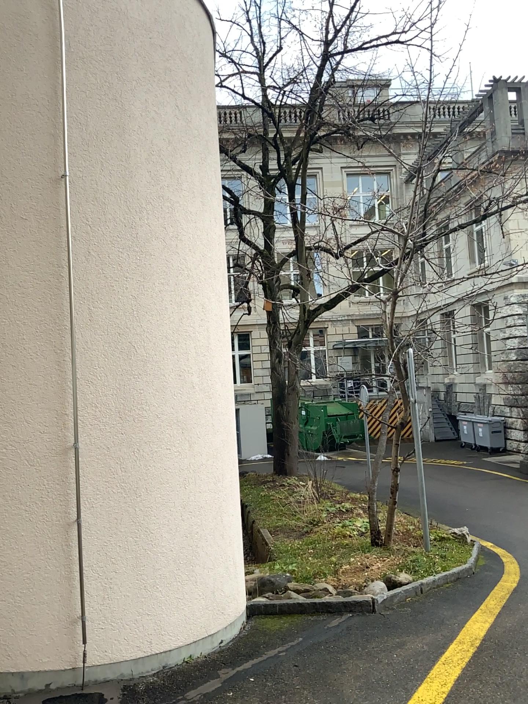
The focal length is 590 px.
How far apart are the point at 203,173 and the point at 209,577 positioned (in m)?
2.70

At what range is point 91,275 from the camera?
132 inches

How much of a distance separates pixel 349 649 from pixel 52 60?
3960 millimetres

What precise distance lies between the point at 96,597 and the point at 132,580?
0.21m

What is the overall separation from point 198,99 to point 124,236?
1.29 m

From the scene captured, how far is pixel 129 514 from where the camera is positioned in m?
3.36

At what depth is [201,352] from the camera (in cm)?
387

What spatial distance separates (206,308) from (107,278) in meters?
0.77

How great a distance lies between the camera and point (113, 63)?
11.6ft

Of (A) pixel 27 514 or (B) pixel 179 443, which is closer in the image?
(A) pixel 27 514

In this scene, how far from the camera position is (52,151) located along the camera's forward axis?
3289 millimetres

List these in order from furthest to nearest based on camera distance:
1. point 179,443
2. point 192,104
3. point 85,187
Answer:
point 192,104
point 179,443
point 85,187

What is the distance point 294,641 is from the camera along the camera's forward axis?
151 inches

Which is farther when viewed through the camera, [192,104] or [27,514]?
[192,104]

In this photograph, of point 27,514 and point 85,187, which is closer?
point 27,514

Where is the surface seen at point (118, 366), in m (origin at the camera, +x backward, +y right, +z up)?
(-3.40, -0.84, -0.12)

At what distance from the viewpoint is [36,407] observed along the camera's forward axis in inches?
125

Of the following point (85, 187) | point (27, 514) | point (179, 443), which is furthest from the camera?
point (179, 443)

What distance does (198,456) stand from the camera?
3.78 m

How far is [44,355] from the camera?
320cm

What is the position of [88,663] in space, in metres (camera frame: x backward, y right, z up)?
(-3.17, -0.95, -1.72)

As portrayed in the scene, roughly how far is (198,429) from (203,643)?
1.34m

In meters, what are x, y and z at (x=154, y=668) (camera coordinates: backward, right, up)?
(-3.36, -0.62, -1.86)
